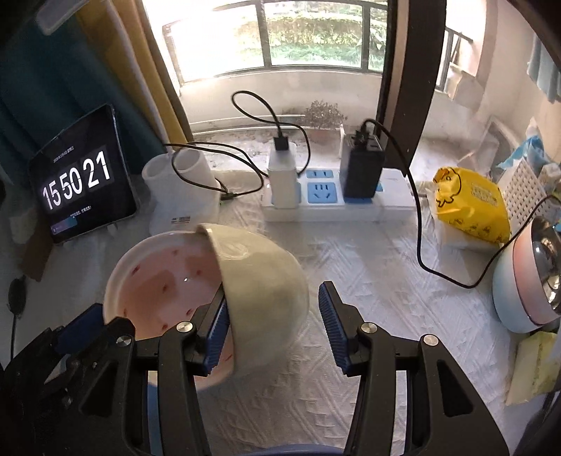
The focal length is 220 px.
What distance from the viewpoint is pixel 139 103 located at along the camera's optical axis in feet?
0.65

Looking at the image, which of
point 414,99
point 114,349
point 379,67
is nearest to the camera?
point 114,349

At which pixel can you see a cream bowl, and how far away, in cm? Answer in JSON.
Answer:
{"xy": [259, 274], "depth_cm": 11.6}

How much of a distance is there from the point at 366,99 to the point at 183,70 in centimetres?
153.3

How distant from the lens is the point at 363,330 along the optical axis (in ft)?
0.25

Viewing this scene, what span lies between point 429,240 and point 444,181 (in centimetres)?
7.6

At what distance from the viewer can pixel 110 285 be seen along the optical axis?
12.0cm

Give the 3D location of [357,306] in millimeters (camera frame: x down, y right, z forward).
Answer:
(76, 79, 192)

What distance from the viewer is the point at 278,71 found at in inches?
51.99

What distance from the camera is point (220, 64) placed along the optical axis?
1.32 m

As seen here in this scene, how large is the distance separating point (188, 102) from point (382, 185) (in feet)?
6.21

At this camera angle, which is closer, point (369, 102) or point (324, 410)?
point (324, 410)

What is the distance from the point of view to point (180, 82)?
1.43m

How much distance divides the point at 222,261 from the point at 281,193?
0.13 metres

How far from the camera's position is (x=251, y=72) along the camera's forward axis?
53.45 inches

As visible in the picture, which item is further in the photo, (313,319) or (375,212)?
(375,212)

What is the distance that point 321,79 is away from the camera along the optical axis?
1.29 m

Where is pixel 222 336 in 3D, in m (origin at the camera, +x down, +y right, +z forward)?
(0.049, -0.025, 0.087)
